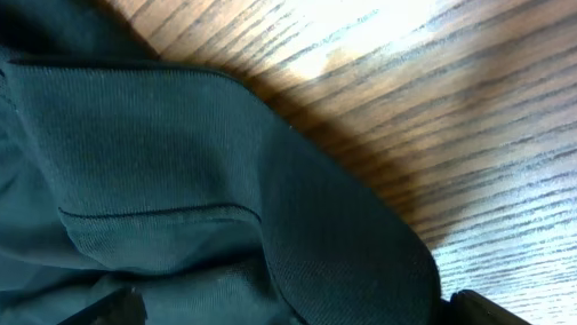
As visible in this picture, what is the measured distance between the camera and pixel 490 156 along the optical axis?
0.129 metres

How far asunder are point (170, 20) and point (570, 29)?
0.140 meters

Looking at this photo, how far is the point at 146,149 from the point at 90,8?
0.070 m

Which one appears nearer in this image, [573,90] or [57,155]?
[573,90]

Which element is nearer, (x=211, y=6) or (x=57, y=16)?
(x=211, y=6)

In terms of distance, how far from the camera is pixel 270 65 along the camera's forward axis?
14.5 centimetres

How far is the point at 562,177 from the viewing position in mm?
124

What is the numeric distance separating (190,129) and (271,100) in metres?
0.034

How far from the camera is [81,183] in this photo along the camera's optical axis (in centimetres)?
14.5

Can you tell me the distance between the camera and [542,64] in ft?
0.369

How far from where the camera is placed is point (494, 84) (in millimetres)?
119

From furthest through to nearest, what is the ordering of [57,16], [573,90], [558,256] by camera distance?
1. [57,16]
2. [558,256]
3. [573,90]

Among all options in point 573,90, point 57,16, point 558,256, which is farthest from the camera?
point 57,16

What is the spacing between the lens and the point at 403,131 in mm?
137

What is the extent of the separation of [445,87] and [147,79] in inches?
4.15

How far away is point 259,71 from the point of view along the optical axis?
14.8cm

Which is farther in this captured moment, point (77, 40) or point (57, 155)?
point (77, 40)

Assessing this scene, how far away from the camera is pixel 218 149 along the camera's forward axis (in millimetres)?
149

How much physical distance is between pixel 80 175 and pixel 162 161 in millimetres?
31

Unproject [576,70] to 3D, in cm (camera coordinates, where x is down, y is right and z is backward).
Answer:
(-2.8, 8.7, -11.0)

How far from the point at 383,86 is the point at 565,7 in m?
0.056

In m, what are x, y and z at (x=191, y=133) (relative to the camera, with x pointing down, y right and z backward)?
(-0.011, -0.038, -0.147)

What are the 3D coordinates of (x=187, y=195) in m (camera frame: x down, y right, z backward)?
(0.014, -0.042, -0.155)
